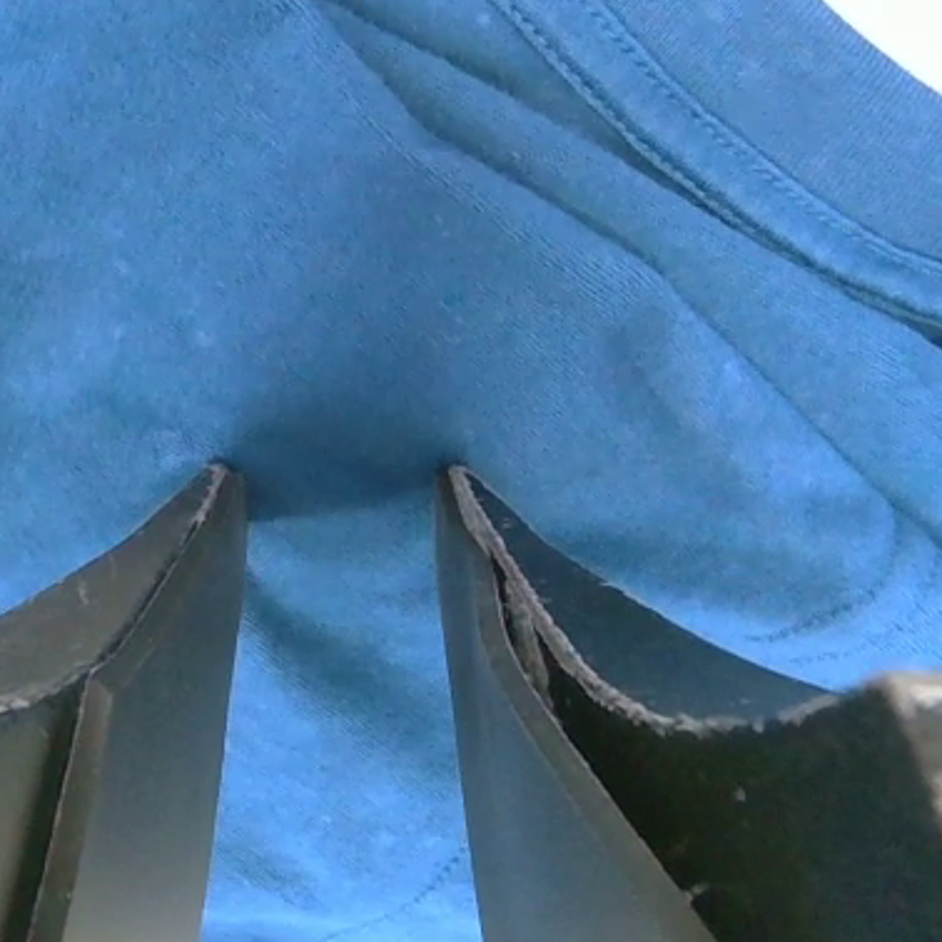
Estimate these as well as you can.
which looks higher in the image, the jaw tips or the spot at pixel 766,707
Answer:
the jaw tips
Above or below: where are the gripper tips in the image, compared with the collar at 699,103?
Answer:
below
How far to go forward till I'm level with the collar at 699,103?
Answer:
21 millimetres
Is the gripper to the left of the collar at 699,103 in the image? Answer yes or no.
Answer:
yes
